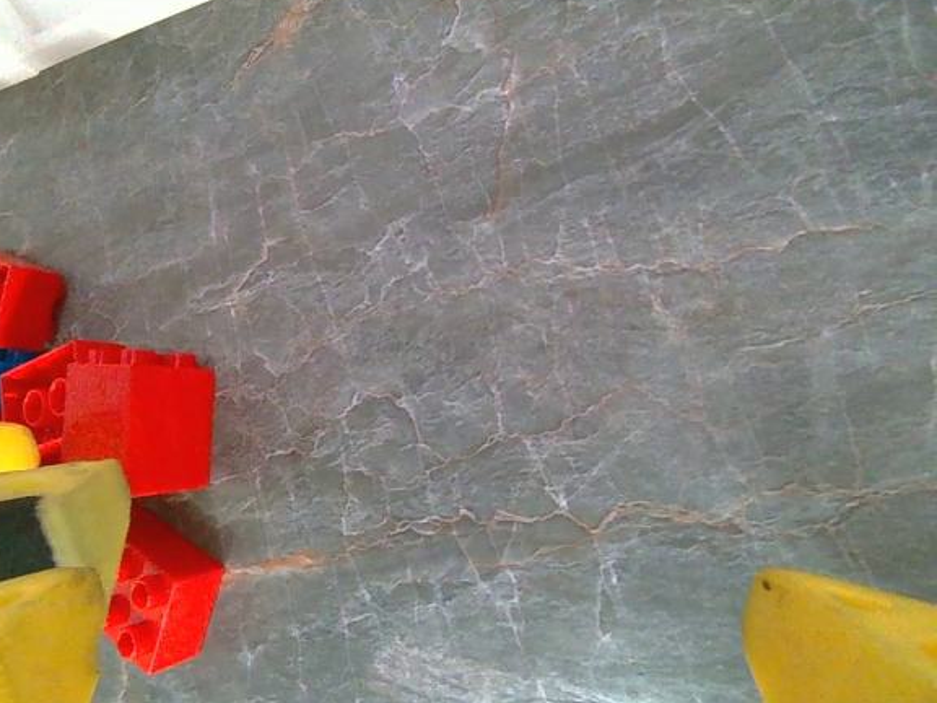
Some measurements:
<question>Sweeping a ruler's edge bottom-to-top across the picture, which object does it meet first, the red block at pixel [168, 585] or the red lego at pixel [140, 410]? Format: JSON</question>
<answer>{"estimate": "the red block"}</answer>
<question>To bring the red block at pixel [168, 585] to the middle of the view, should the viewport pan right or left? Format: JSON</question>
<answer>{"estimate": "left"}</answer>
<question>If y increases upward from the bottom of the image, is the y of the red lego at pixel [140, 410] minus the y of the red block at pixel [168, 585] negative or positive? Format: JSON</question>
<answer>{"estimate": "positive"}</answer>
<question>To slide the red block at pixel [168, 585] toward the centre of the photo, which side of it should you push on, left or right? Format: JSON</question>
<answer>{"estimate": "left"}</answer>
